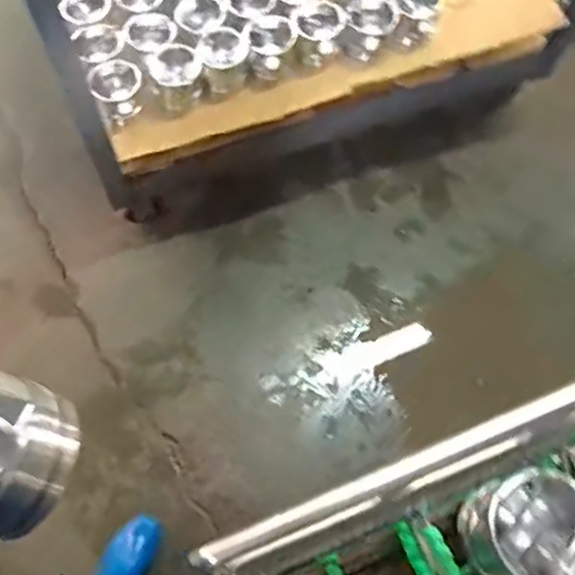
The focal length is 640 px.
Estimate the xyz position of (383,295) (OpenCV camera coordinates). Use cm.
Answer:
(20.9, 1.8, 143.5)

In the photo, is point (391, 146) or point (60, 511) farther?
point (391, 146)

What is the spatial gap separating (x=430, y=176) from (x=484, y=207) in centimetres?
14.2

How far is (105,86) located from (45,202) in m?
0.437

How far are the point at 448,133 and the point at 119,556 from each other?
121.0cm

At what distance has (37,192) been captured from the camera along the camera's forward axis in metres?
1.556

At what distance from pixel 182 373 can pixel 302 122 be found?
0.585m

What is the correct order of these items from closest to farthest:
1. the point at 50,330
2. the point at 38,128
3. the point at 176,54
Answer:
the point at 176,54 < the point at 50,330 < the point at 38,128

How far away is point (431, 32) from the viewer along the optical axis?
129.2cm

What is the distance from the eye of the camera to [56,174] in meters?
1.507

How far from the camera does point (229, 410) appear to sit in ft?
4.473

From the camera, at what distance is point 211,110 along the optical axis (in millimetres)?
1261

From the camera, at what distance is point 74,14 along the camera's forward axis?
1.222 metres

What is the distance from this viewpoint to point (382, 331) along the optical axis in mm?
1408

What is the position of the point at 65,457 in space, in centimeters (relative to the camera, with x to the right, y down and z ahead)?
(-13.2, 10.1, 36.7)

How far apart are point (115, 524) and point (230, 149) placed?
0.802 metres

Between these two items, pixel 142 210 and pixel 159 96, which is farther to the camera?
pixel 142 210

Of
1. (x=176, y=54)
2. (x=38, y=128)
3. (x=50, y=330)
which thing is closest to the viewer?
(x=176, y=54)

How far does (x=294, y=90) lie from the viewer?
4.156 ft

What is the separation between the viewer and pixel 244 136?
133.1 centimetres

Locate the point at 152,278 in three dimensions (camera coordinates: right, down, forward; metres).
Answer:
(-0.312, -0.019, 1.455)

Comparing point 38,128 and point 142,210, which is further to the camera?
point 38,128

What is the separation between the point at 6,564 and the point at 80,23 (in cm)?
104.3
